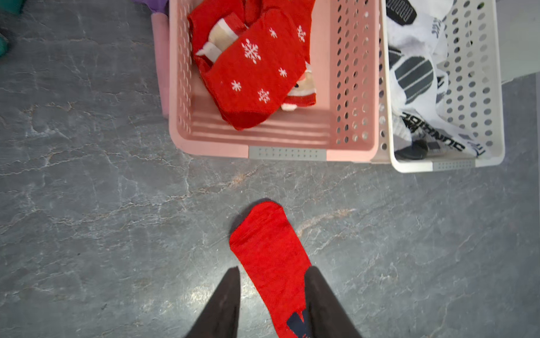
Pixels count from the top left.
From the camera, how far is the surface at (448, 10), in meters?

0.322

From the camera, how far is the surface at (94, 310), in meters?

0.212

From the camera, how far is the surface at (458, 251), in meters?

0.370

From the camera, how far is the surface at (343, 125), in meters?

0.267

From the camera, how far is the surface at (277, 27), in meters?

0.243

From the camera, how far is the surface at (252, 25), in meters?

0.229

